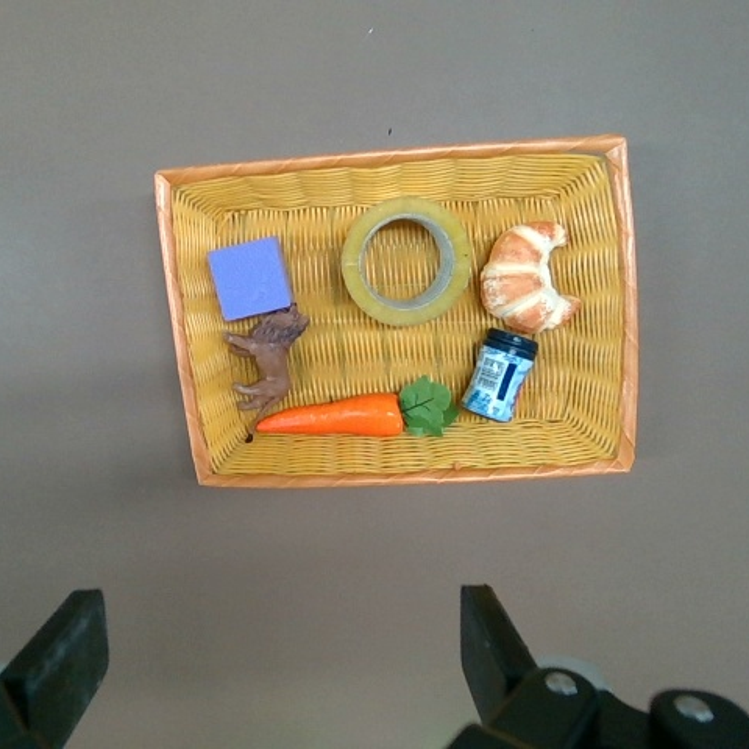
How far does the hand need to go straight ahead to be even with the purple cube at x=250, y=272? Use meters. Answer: About 0.365 meters.
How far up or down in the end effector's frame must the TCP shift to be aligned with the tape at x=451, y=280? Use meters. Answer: Up by 0.101 meters.
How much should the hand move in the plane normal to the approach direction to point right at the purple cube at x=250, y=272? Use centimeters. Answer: Left by 4.9 centimeters, then up by 10.7 centimeters.
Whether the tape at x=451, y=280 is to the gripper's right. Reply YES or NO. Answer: YES.
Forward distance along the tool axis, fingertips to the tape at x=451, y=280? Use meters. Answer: About 0.371 meters.
